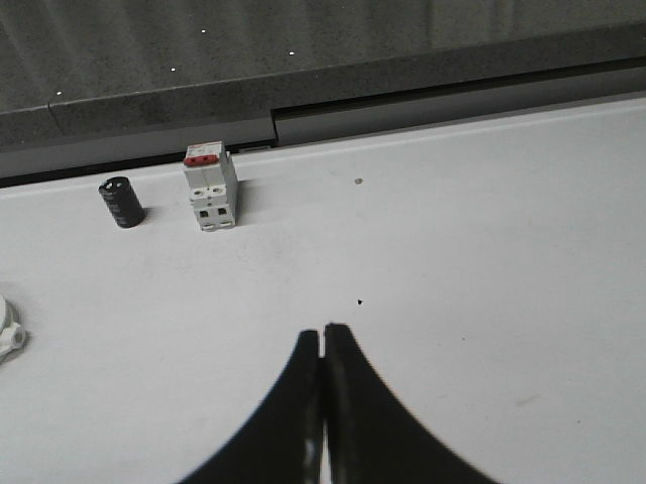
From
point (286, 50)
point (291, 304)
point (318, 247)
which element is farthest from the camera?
point (286, 50)

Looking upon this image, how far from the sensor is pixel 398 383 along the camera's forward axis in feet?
1.137

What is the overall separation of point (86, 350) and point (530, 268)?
1.203ft

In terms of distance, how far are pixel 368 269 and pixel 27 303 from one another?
12.15 inches

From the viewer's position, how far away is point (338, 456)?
0.264 ft

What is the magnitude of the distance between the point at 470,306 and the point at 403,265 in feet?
0.220

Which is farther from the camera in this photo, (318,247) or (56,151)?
(56,151)

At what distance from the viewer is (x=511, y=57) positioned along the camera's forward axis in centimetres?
52.9

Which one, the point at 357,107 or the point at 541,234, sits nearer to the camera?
the point at 541,234

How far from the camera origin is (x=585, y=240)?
16.80 inches

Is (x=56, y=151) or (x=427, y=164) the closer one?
(x=427, y=164)

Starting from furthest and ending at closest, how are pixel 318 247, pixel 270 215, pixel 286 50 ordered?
pixel 286 50
pixel 270 215
pixel 318 247

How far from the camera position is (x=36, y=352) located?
16.10 inches

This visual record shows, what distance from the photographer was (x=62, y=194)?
1.894 ft

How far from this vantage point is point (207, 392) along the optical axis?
14.18 inches

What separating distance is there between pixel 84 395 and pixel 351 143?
1.230 feet

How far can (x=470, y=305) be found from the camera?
39.0 centimetres

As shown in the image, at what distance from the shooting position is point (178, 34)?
0.634 meters

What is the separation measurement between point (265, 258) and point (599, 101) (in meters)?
0.434

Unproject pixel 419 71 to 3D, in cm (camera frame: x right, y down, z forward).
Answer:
(10.6, -16.9, 53.0)

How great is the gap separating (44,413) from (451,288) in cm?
32.1

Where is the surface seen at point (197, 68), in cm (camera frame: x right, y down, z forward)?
(-13.5, -18.0, 55.3)

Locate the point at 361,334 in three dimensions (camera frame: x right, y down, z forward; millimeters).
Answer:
(32, 80, 381)
